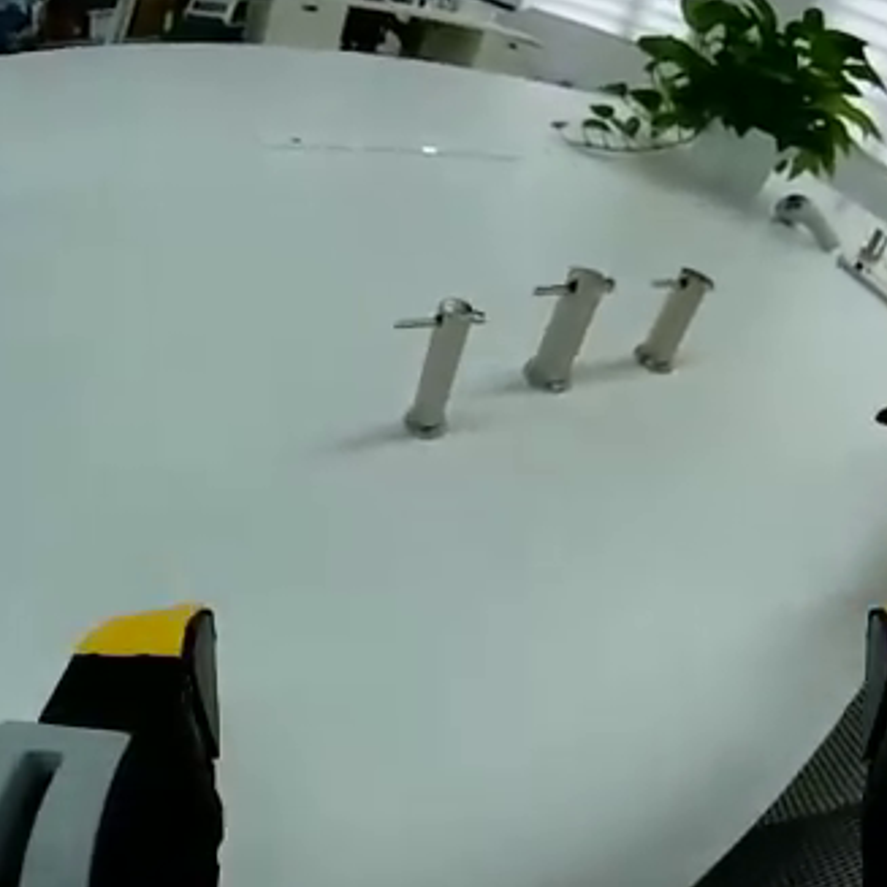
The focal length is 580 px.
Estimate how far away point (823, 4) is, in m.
2.04
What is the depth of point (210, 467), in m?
0.19
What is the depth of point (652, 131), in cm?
85.6
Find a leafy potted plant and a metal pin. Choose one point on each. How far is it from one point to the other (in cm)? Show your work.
Leafy potted plant: pixel (744, 71), depth ~ 73.3 cm
Metal pin: pixel (690, 286), depth ~ 32.5 cm
Offset in the image plane ~ 45.1 cm
Depth offset = 73.3 - 32.5 = 40.8 cm
Distance = sqrt(offset in the image plane**2 + depth offset**2) = sqrt(45.1**2 + 40.8**2) = 60.8 cm
